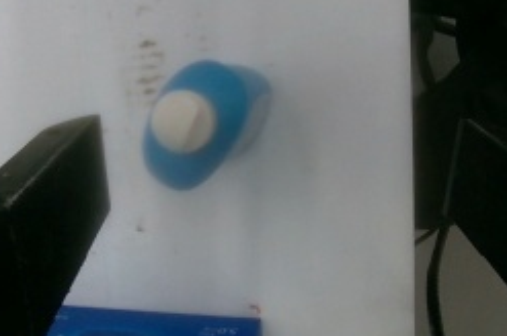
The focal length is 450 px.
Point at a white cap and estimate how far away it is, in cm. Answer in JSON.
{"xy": [185, 117], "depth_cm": 22.3}
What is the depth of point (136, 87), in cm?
43.3
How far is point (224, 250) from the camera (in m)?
0.430
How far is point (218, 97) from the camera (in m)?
0.244
